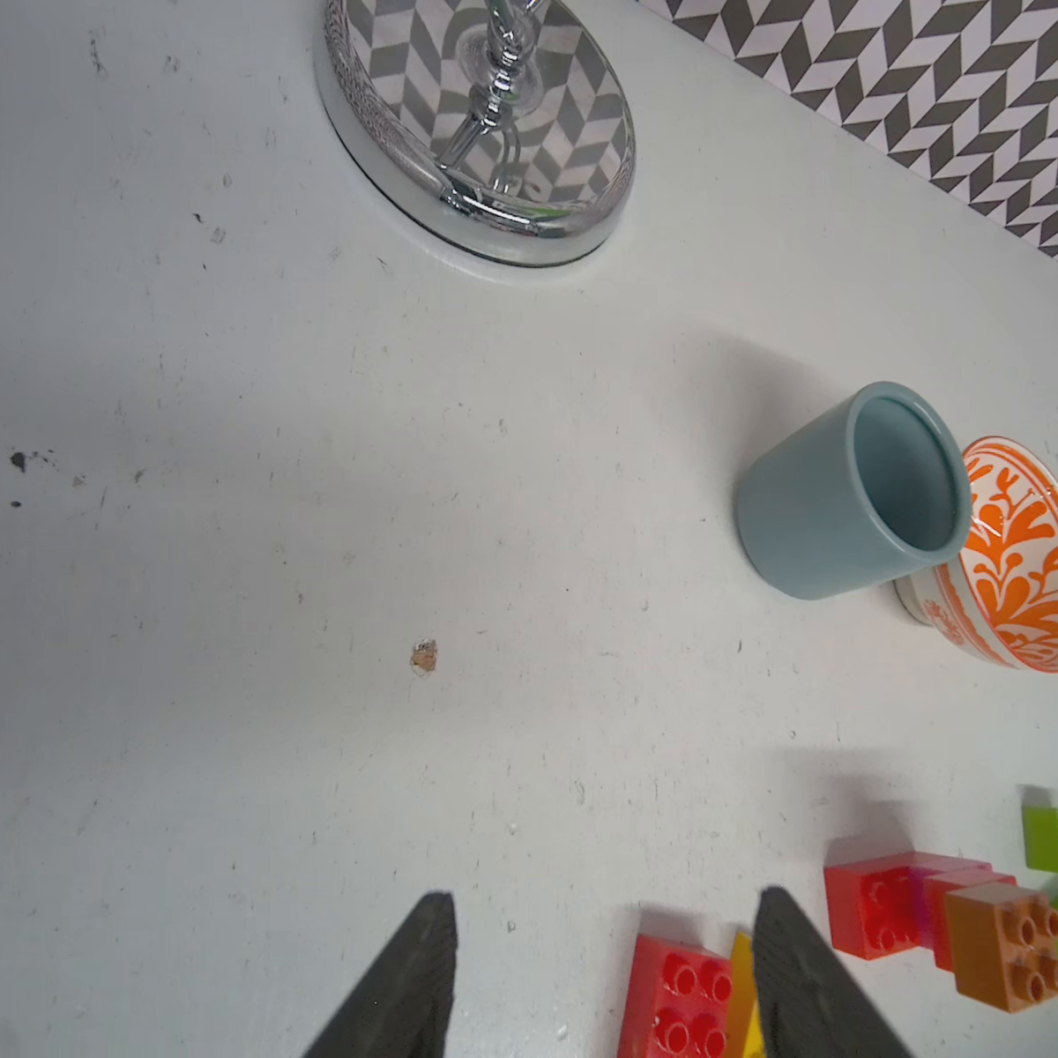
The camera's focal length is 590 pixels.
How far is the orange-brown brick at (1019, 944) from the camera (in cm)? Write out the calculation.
True size ≈ 3.7 cm
Edges: (953, 955), (1057, 938)
Apparent size = √((1057 − 953)² + (955 − 938)²) = 105 px
Distance = focal length × true size ÷ apparent size = 590 × 3.7 ÷ 105 = 20.8 cm
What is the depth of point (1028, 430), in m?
0.447
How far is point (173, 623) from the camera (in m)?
0.187
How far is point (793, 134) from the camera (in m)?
0.409
